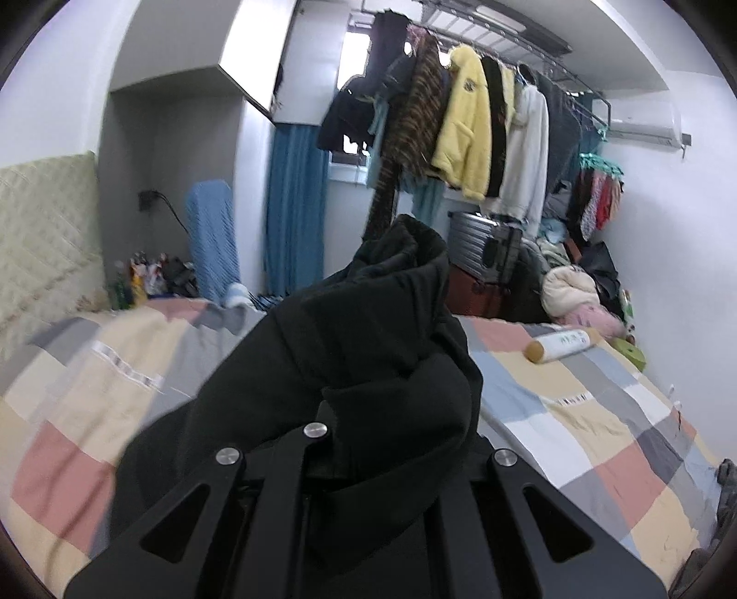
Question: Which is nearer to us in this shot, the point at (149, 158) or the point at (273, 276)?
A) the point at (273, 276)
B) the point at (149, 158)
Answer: B

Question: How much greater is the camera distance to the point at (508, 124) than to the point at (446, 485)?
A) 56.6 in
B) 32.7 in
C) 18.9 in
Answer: B

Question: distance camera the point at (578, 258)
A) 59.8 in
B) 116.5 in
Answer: A

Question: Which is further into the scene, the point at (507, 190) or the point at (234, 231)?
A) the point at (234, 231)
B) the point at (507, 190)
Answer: B

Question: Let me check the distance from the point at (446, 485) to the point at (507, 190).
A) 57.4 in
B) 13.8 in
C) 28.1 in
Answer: A

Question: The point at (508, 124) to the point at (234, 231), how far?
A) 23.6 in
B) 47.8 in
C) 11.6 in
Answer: B

